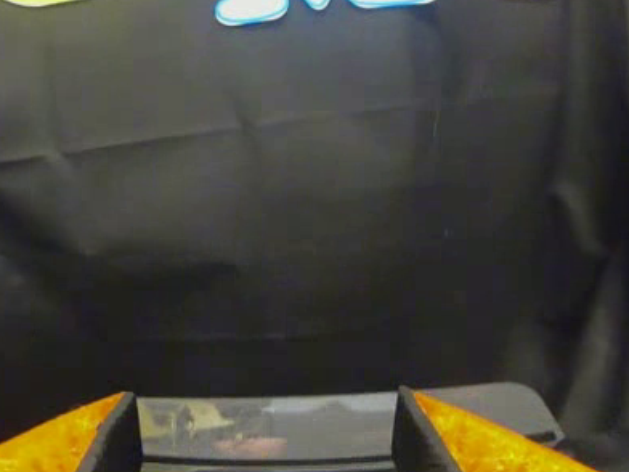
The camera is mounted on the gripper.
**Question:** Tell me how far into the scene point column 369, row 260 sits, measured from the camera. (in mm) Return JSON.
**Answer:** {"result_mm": 892}

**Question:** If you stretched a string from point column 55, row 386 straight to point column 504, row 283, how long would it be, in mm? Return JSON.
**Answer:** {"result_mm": 894}

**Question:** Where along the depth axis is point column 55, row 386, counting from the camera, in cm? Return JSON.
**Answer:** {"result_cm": 89.2}

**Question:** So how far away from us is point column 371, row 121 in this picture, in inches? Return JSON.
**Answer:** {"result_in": 32.4}

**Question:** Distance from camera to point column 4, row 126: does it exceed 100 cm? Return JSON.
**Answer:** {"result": false}

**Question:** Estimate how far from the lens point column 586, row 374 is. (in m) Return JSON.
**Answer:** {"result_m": 1.009}

